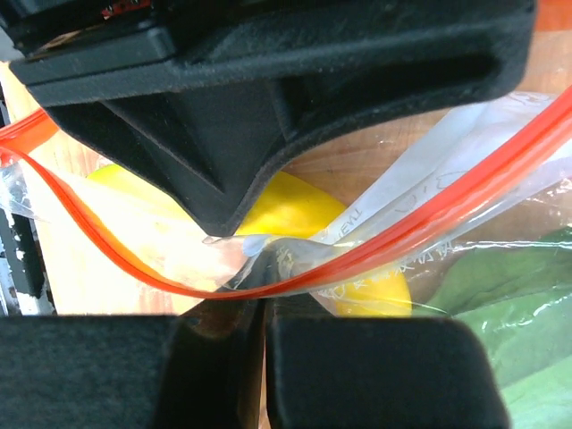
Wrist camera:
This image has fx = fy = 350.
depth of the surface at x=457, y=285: 18 cm
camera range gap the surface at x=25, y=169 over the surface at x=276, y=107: 10 cm
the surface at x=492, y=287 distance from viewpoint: 18 cm
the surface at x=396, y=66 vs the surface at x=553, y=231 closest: the surface at x=396, y=66
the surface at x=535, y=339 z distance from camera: 18 cm
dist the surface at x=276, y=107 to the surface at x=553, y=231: 17 cm
